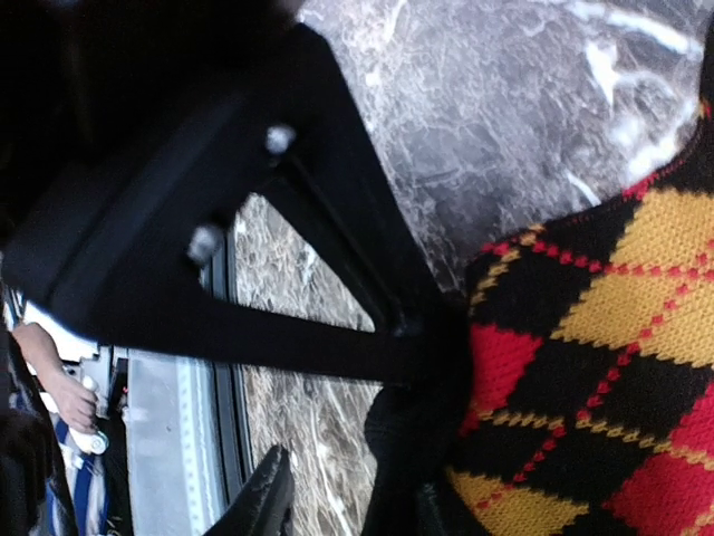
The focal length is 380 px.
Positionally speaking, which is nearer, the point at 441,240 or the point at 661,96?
the point at 661,96

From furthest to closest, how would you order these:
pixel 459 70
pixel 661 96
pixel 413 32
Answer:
pixel 413 32 > pixel 459 70 > pixel 661 96

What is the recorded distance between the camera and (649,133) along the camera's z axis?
0.061 m

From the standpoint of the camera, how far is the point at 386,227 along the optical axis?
0.247ft

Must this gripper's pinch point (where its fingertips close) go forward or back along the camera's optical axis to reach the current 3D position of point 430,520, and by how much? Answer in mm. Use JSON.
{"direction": "back", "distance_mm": 31}

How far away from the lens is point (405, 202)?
0.120 metres

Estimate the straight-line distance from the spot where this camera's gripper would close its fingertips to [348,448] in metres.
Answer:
0.027

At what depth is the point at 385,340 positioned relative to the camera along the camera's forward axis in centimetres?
7.4

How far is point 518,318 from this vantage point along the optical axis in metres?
0.073

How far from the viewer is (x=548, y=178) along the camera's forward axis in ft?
0.265

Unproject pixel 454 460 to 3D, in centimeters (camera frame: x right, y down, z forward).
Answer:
(2.5, 4.3, 7.7)

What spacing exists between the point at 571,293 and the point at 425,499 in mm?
51

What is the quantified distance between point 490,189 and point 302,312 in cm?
9.2

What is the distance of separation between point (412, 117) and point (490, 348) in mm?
84

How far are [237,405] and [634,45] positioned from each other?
228 mm

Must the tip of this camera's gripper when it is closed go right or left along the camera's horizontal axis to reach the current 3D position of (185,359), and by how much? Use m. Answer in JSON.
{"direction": "left", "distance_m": 0.022}

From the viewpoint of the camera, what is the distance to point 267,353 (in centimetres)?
5.6

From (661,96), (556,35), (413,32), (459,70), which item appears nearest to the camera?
(661,96)

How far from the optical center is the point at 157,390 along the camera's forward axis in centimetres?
35.8

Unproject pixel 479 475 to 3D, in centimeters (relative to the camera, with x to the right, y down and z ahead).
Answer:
(2.9, 4.5, 7.1)

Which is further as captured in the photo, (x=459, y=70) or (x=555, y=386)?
(x=459, y=70)

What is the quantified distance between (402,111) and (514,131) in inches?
1.98

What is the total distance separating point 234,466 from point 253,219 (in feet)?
0.466

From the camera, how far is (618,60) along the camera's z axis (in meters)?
0.066

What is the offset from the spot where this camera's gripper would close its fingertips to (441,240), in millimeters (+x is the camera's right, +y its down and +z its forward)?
(26, -60, 12)

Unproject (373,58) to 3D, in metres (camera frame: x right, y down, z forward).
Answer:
(0.012, -0.092, 0.151)

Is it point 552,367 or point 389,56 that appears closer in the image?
point 552,367
